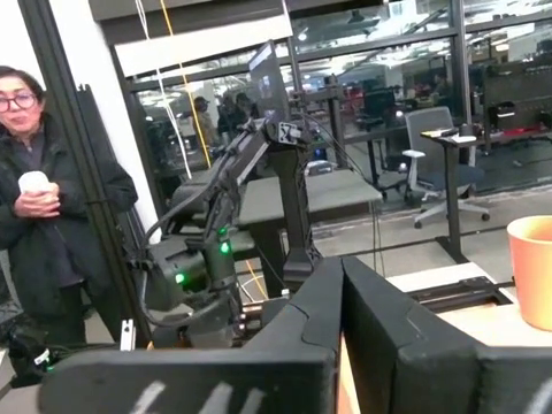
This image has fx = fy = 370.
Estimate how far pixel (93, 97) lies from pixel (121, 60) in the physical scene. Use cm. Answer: The distance is about 50.3 cm.
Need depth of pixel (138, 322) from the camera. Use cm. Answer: The depth is 78.5 cm.
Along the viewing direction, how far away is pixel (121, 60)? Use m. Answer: About 3.577 m.
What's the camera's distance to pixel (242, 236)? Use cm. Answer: 129.1 cm from the camera.
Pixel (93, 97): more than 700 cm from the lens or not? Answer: Nope.
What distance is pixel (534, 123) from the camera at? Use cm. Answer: Looks like 211.8 cm.
